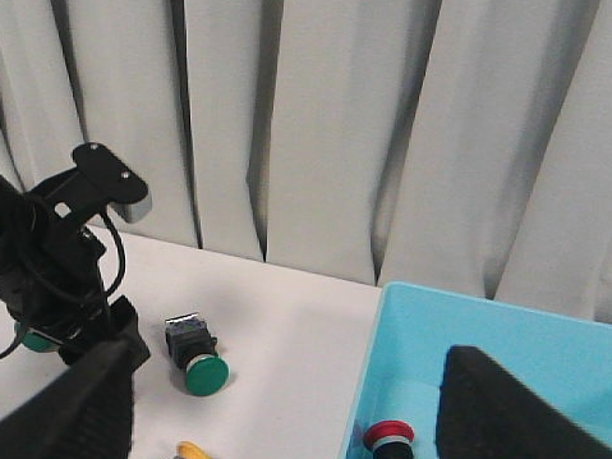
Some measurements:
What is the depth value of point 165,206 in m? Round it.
Around 0.70 metres.

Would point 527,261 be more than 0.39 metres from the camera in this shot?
Yes

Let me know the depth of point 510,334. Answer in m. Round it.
Depth: 0.52 metres.

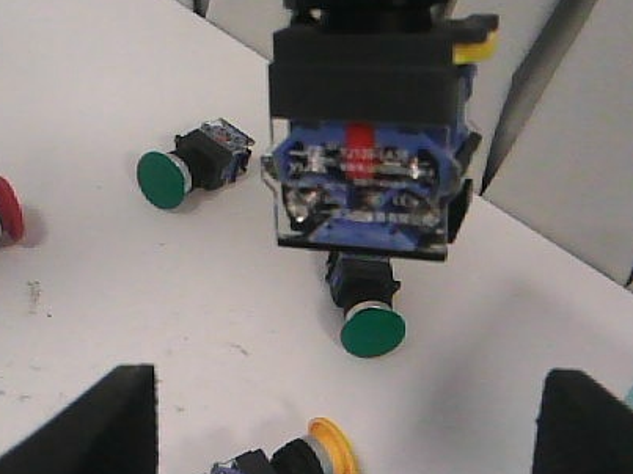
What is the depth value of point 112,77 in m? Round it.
Around 0.60 metres.

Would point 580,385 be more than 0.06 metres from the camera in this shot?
Yes

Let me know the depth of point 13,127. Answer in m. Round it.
Depth: 0.54 metres.

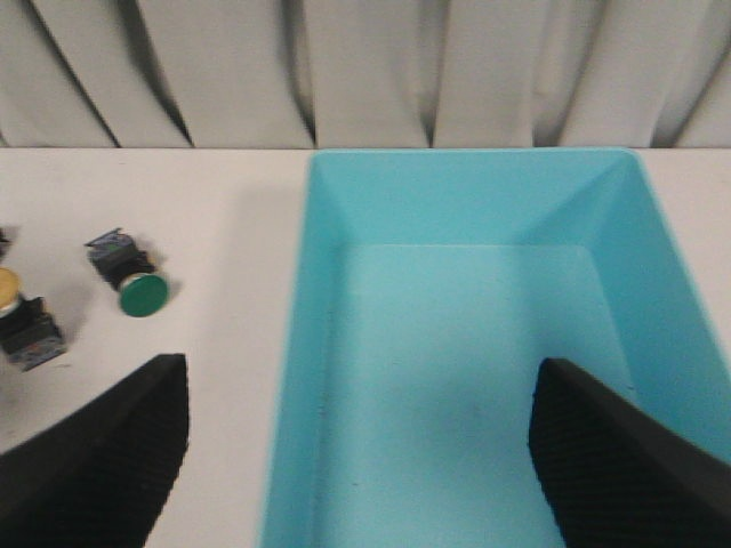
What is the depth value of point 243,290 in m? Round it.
Around 0.47 metres.

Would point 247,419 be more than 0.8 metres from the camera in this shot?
No

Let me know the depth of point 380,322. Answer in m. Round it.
Depth: 0.44 metres.

